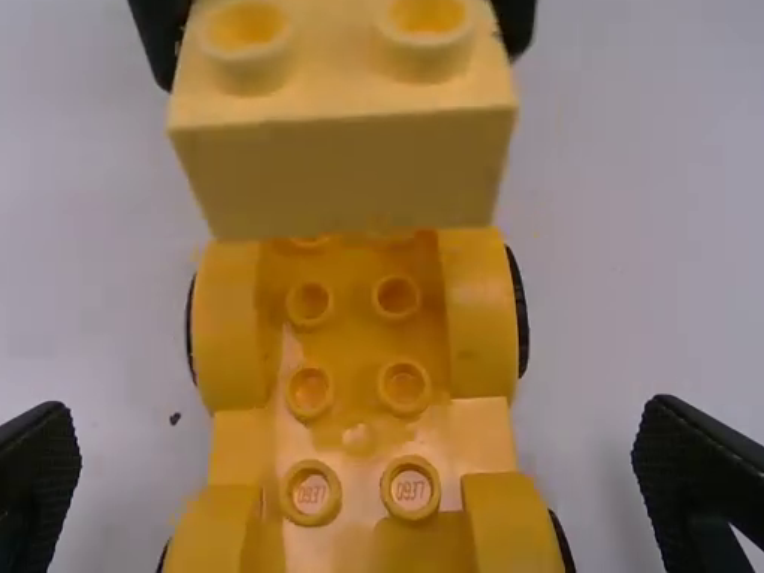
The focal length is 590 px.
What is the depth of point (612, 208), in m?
0.141
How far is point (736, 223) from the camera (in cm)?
13.6
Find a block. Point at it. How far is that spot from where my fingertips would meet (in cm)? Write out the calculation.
Where the fingertips would meet: pixel (358, 431), depth ≈ 9.5 cm
Block: pixel (344, 100), depth ≈ 5.1 cm
Forward = object depth - fingertip depth = 5.1 - 9.5 = -4.4 cm
Right of the fingertips ≈ -0.1 cm
Down from the fingertips ≈ -4.5 cm
Straight-line distance = √(forward² + right² + down²) = √((-4.4)² + (-0.1)² + (-4.5)²) = 6.3 cm
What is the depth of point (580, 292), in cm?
13.0
